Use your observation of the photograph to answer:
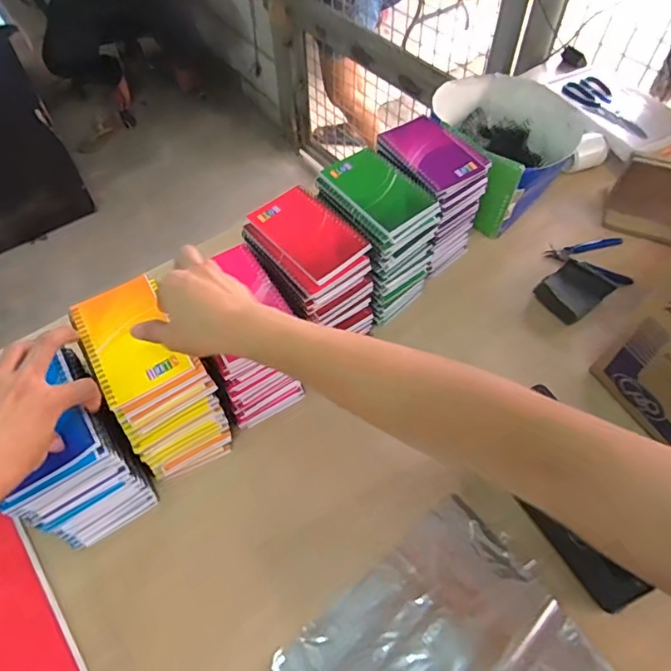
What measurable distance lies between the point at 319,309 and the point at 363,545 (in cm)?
28.3

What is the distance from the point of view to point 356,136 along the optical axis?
219.5 centimetres

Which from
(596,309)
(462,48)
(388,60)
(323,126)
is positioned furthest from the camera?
(323,126)

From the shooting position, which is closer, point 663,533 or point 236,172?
point 663,533

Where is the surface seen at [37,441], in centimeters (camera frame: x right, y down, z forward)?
(-22.3, 7.6, 39.9)

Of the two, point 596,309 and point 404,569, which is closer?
point 404,569

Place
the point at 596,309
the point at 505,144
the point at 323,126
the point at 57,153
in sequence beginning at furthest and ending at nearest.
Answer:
the point at 323,126 → the point at 57,153 → the point at 505,144 → the point at 596,309

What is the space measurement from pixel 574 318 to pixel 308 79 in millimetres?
1832

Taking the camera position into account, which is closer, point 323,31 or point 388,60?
point 388,60

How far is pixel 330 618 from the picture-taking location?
59.6cm

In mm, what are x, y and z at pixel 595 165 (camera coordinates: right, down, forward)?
(485, -320, 934)

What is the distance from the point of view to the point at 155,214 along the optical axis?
2.367 metres

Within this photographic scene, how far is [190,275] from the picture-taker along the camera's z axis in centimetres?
42.6

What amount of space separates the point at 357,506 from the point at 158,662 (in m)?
0.259

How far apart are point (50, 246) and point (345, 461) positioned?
6.875 ft

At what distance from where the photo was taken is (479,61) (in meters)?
1.360

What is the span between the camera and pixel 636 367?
65.6 cm

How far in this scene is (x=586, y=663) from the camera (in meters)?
0.573

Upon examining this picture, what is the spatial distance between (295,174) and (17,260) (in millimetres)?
1284

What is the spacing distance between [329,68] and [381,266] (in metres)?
1.670

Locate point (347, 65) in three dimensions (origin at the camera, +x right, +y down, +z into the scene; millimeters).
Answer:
(49, -1041, 1868)

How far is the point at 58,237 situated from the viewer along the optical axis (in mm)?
2287

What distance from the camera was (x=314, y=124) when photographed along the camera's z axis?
7.687 ft
